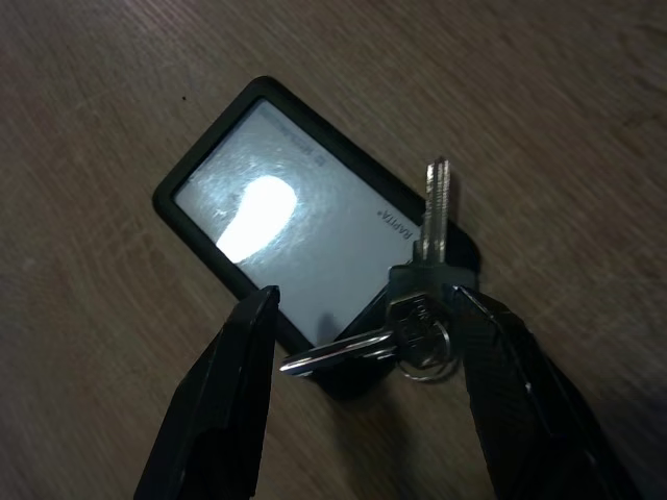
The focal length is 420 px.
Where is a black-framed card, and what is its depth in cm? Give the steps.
Pixel: (261, 224)
Endpoints: (234, 293), (362, 151)
Span in the image = √((362 − 234)² + (293 − 151)²) = 191 px
Actual span ≈ 6.7 cm
Depth = focal length × actual span ÷ span in the image = 420 × 6.7 ÷ 191 = 14.7 cm
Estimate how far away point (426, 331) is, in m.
0.125
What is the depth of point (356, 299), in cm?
13.8
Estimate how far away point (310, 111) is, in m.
0.154
